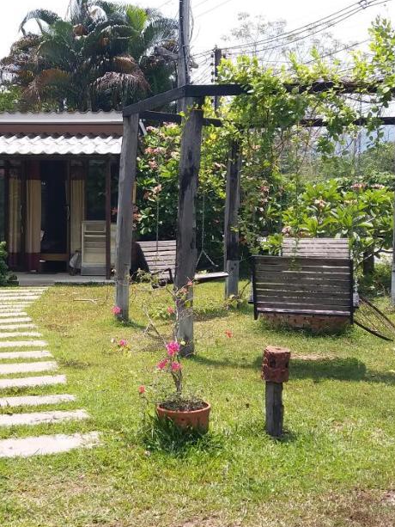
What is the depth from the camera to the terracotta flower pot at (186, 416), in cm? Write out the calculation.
Opposite edges: (156, 417), (209, 417)
True size across the line of sight ≈ 32.3 cm
Apparent size = 209 - 156 = 53 px
Focal length ≈ 740 px
Distance from the camera = focal length · true size / apparent size = 740 · 32.3 / 53 = 451.0 cm
